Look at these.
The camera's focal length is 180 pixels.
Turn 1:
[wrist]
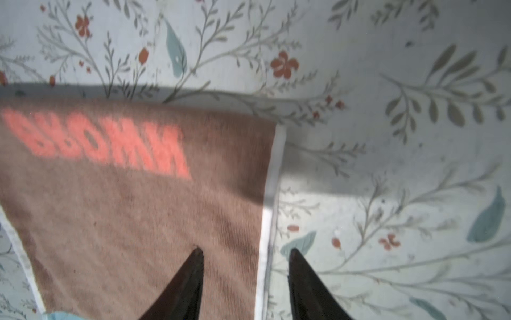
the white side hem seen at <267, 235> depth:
13.1 centimetres
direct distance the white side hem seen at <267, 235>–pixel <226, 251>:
3.7 centimetres
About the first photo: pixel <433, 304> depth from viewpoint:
12.5 centimetres
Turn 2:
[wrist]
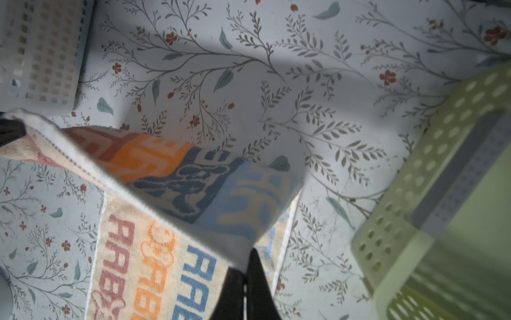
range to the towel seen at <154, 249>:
24.6 centimetres
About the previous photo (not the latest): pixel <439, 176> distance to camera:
10.3 centimetres
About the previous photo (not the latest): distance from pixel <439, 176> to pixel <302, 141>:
7.9 centimetres
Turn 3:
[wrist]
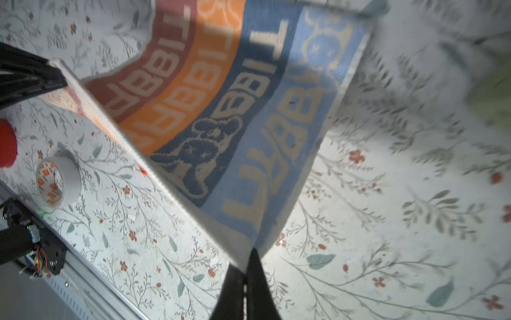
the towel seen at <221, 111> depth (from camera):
17.8 centimetres
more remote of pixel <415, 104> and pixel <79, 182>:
Pixel <79, 182>
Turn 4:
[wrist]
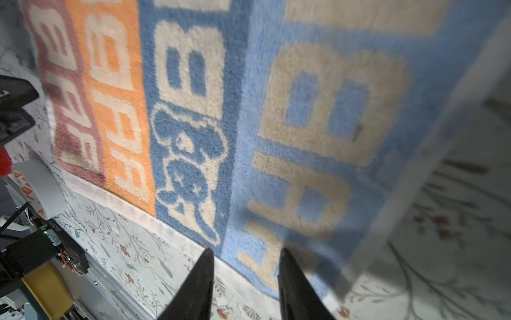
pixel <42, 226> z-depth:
36.8 centimetres
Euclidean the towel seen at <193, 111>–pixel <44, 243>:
49.4 centimetres
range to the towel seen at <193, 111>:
8.7 centimetres
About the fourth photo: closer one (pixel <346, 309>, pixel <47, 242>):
Pixel <346, 309>
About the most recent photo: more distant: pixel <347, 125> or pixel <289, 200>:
Pixel <289, 200>
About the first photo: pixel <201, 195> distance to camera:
13.4 centimetres
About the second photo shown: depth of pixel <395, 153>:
18.7 centimetres
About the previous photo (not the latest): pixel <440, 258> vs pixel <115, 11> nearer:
Pixel <440, 258>
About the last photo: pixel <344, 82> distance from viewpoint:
5.8 centimetres
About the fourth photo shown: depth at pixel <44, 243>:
35.3 centimetres
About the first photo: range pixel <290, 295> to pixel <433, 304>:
11.5 centimetres
